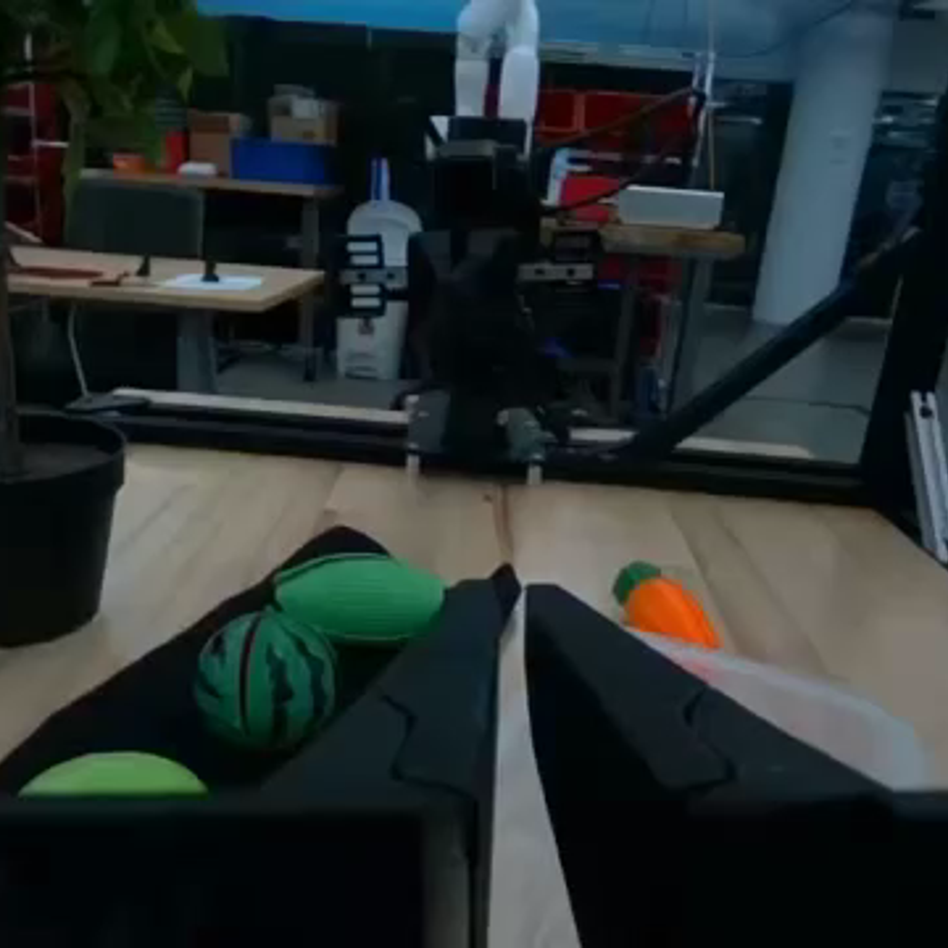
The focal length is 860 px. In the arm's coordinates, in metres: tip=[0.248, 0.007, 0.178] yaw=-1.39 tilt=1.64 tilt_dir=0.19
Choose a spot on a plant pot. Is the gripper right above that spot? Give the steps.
Plant pot: pixel (3, 535)
Where the gripper would land: below the picture
Offset right in the picture ≈ -0.219 m
Offset up in the picture ≈ 0.301 m
Picture right, in the arm's axes = (cos(yaw), sin(yaw)) = (cos(-1.39), sin(-1.39)) = (0.180, -0.984)
Picture up, in the arm's axes = (-sin(yaw), cos(yaw)) = (0.984, 0.180)
Move = offset right × picture right + offset up × picture up = -0.219 × (0.180, -0.984) + 0.301 × (0.984, 0.180) = (0.257, 0.270) m
Target = tip + move = (0.248, 0.007) + (0.257, 0.270) = (0.505, 0.277) m
Distance to move = √(0.257² + 0.270²) = 0.373 m
Lined up (within 0.02 m)? 0.373 ≥ 0.02, so no
